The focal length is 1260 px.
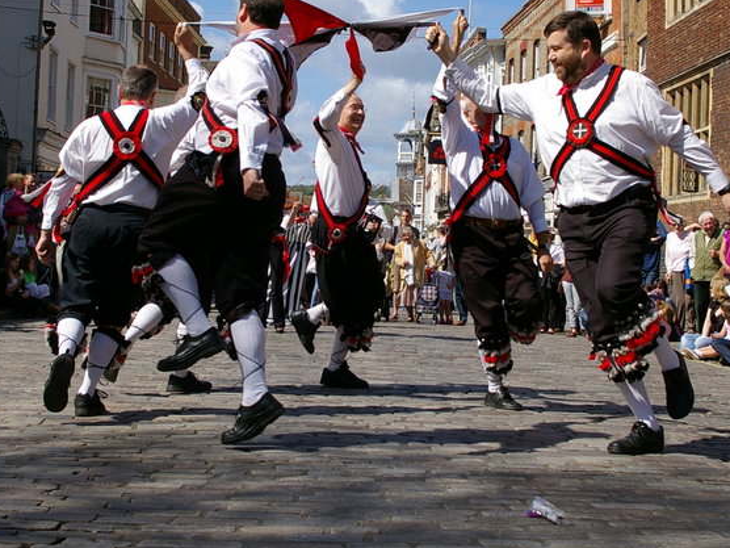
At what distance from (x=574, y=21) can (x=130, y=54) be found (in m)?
42.1

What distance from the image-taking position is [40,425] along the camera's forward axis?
22.0 ft

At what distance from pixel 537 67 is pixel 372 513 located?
42.8m

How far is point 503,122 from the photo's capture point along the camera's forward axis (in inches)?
2104

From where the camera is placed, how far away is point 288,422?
23.2 feet

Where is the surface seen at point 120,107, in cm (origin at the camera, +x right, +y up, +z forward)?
(-142, 97, 725)

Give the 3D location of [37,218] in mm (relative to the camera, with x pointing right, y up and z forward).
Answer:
(-5077, 855, 19428)

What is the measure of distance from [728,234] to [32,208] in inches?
400

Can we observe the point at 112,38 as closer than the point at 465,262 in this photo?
No

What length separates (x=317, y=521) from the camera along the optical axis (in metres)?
4.55

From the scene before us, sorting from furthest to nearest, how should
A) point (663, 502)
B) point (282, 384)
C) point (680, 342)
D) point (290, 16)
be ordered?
point (680, 342), point (282, 384), point (290, 16), point (663, 502)

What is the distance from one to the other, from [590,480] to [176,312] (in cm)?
245

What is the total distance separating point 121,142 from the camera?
273 inches

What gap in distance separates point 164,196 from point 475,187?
8.04 ft

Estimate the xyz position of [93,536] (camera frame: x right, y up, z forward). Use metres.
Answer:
(-0.91, -0.88, 4.21)

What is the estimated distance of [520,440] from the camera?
659 cm

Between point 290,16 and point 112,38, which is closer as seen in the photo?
point 290,16

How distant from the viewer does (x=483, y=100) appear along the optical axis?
6719 mm

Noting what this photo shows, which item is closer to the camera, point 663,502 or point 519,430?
point 663,502

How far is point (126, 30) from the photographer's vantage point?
45452 millimetres

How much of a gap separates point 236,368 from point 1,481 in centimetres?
539

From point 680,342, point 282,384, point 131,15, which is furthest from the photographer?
point 131,15

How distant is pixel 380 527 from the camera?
14.7 ft
